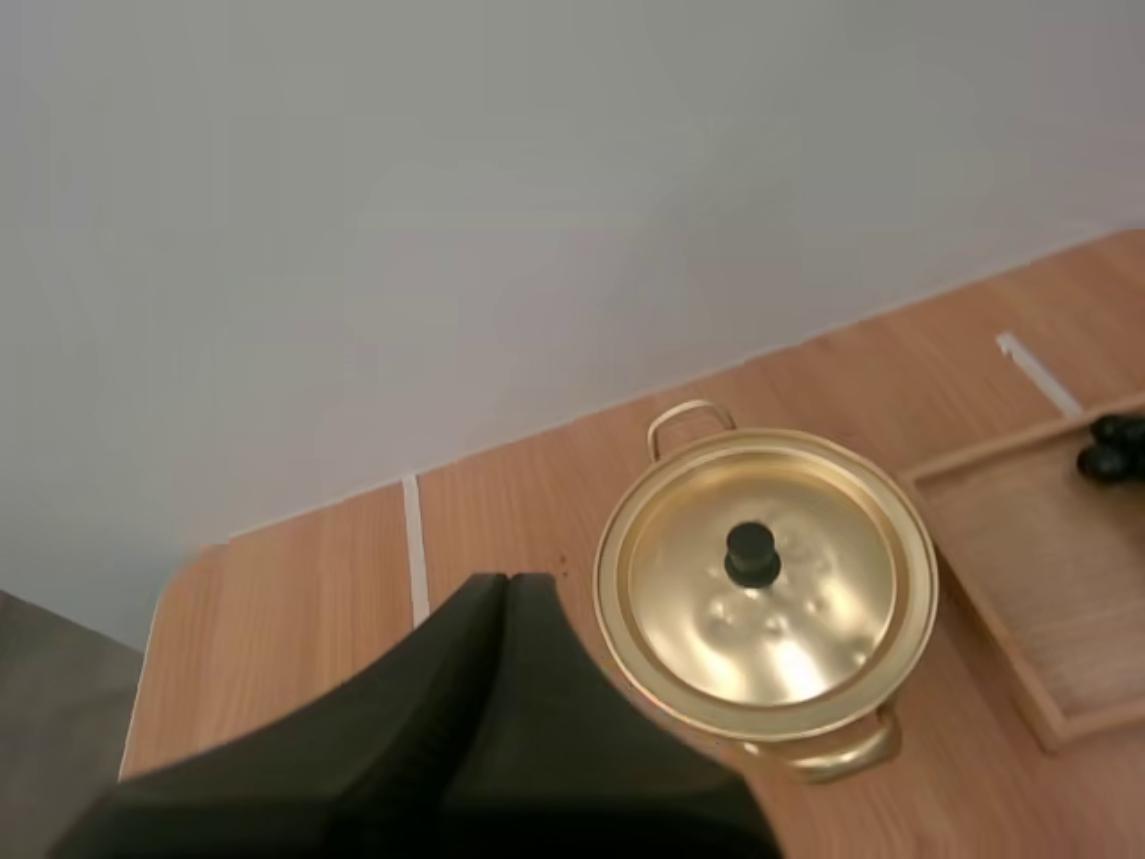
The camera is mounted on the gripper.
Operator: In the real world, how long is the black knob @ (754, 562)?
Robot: 33 millimetres
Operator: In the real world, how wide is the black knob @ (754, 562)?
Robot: 24 millimetres
